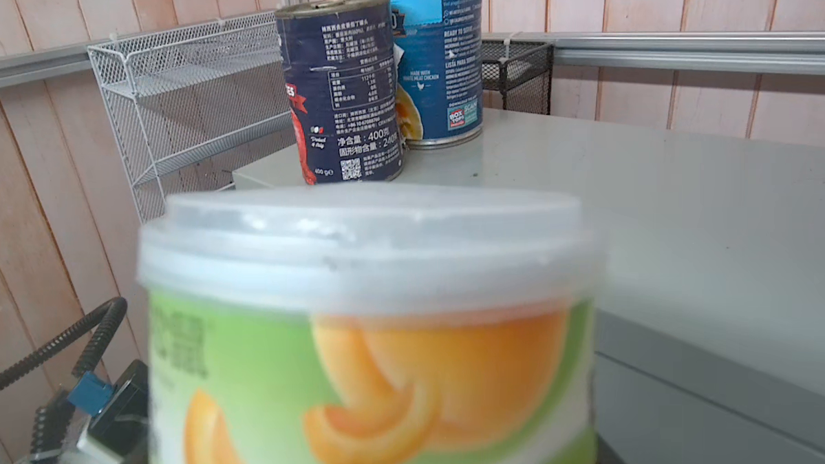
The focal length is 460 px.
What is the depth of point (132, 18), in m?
0.624
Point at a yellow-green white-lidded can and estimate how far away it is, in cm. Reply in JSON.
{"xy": [371, 374], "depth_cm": 5.2}
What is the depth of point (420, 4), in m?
0.308
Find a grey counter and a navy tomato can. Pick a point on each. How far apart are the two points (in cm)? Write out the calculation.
Grey counter: at (771, 231), depth ≈ 20.7 cm
Navy tomato can: at (343, 89), depth ≈ 26.9 cm
Gap in the image plane ≈ 20.9 cm
Depth gap = 26.9 - 20.7 = 6.2 cm
Total distance = √(gap in the image plane² + depth gap²) = √(20.9² + 6.2²) = 21.8 cm
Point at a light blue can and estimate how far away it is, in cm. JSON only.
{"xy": [440, 53], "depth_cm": 31.7}
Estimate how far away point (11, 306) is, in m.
0.594
